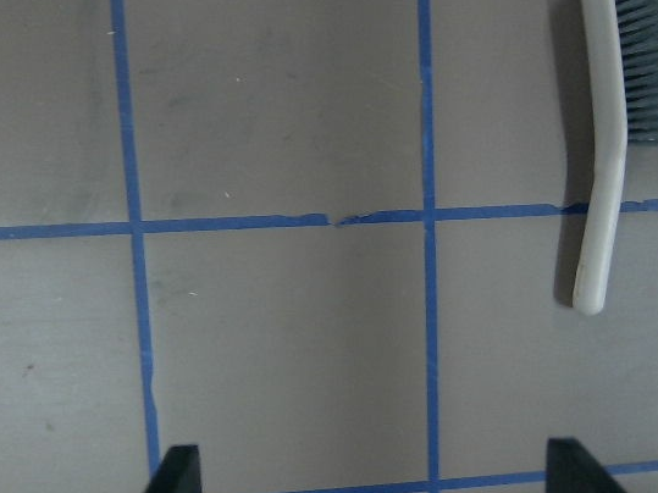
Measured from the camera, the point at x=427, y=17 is 449 mm away.
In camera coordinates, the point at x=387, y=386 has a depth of 483 mm.
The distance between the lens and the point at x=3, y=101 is 429 mm.
